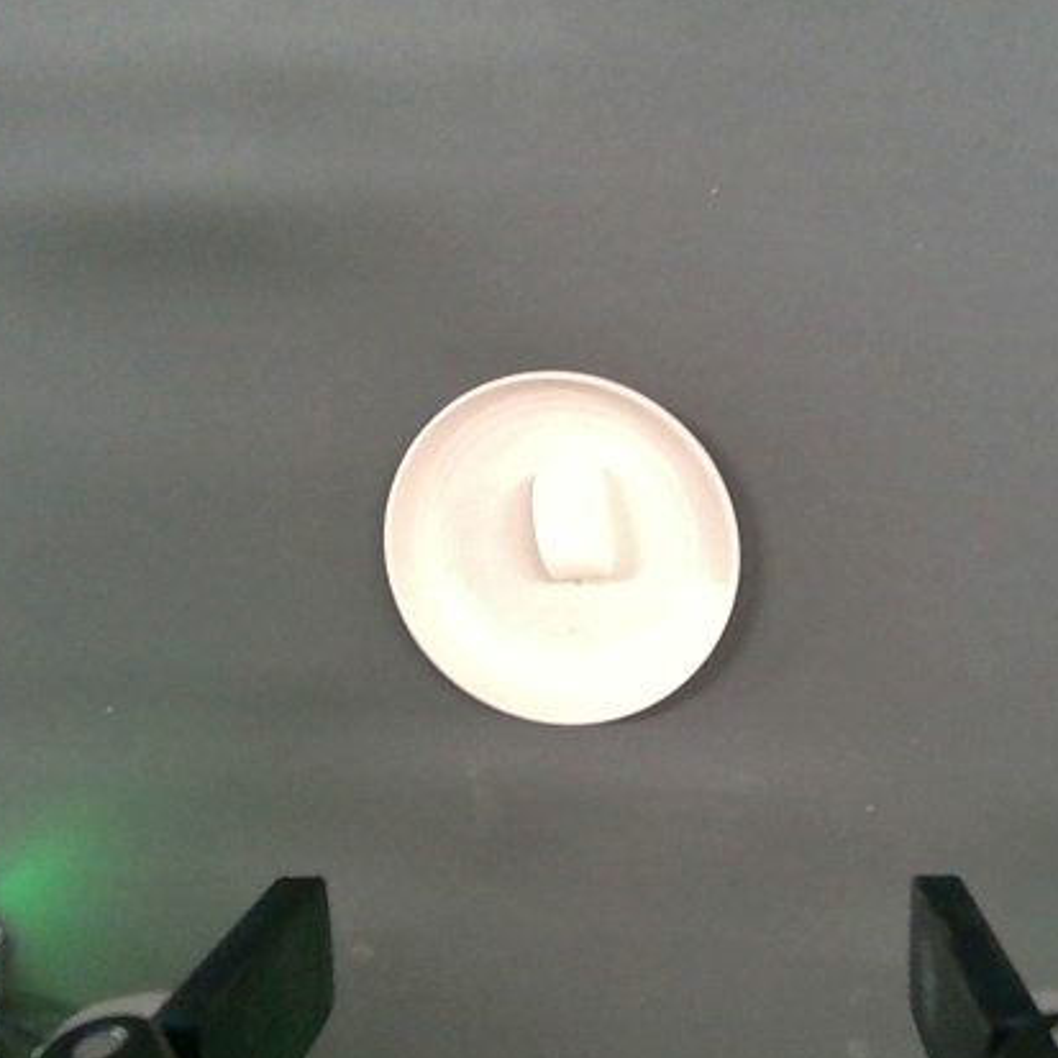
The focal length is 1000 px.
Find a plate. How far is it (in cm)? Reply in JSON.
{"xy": [454, 616], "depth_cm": 56.6}
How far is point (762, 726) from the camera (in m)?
0.573
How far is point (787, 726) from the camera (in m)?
0.572
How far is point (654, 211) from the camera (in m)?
0.512
